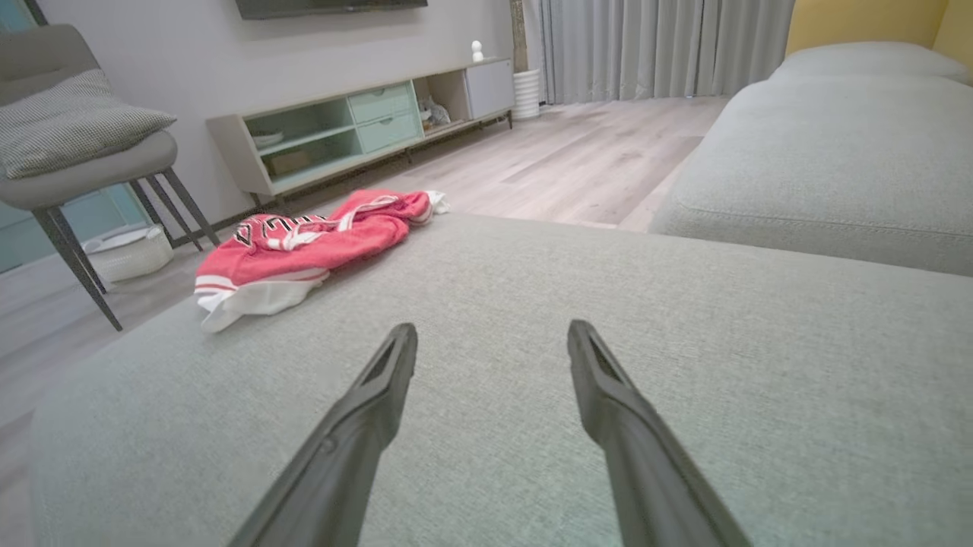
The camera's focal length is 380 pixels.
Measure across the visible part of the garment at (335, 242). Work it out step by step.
Actual size ≈ 31.4 cm
Endpoints: (195, 286), (447, 208)
Apparent size = √((447 - 195)² + (286 - 208)²) = 264 px
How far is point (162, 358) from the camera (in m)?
0.322
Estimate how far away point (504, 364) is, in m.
0.228
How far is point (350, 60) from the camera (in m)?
2.206
